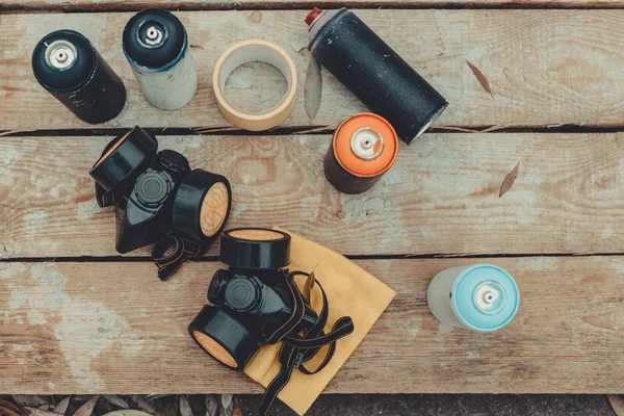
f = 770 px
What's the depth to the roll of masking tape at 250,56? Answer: 87.3 cm
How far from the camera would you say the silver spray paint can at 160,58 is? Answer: 76.7 cm
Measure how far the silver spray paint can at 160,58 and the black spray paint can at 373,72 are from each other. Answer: 23.2 cm
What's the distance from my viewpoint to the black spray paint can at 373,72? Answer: 84.3 cm
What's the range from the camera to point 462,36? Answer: 90.2 cm
